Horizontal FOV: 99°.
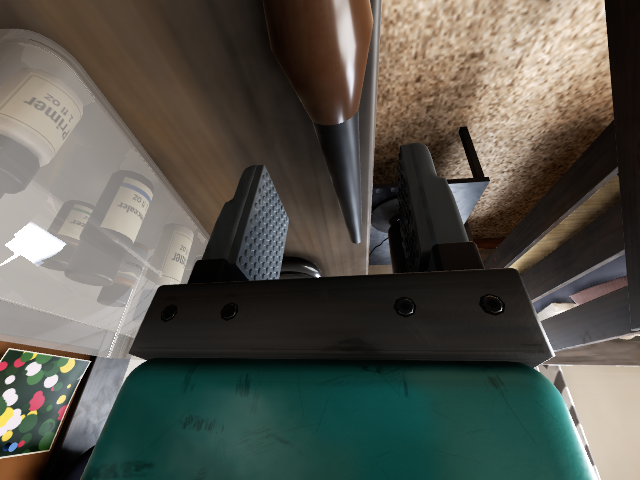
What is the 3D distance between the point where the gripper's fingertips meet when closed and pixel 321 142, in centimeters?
2.4

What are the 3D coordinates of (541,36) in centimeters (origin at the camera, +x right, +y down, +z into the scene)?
(64.0, -58.8, 78.8)

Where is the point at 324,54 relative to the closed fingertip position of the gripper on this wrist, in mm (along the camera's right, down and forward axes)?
(-6, -35, -42)

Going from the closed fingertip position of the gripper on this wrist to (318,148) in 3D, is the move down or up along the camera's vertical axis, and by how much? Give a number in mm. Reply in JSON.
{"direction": "up", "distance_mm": 31}

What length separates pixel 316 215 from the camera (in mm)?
229

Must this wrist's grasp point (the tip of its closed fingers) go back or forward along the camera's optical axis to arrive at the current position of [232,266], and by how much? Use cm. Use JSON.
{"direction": "back", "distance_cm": 3.9}

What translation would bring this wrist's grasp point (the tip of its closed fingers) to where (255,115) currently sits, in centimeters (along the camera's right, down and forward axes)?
(-4.3, -4.3, 1.9)

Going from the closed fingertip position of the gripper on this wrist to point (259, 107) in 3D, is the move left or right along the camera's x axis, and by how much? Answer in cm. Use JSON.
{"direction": "left", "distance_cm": 3.9}

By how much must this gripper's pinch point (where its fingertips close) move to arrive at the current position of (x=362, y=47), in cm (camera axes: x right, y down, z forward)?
(0.7, -4.0, -3.8)

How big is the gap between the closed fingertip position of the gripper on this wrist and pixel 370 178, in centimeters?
6.9

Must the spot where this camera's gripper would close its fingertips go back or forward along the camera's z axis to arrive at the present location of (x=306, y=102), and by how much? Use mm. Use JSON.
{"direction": "back", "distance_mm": 20}

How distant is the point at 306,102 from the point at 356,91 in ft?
0.07

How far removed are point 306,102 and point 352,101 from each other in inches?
0.73

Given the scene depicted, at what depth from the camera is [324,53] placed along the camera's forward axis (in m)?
0.09

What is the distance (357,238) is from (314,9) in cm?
15.4

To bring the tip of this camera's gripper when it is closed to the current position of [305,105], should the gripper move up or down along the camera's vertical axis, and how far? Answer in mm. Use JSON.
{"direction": "up", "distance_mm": 31}

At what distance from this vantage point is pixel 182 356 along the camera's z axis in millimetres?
67

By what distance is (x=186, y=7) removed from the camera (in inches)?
4.20

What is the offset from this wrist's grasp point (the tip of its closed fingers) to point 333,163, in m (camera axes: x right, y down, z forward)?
(-0.001, -0.015, 0.012)

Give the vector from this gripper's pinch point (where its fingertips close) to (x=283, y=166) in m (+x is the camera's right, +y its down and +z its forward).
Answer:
(-0.032, -0.024, 0.052)
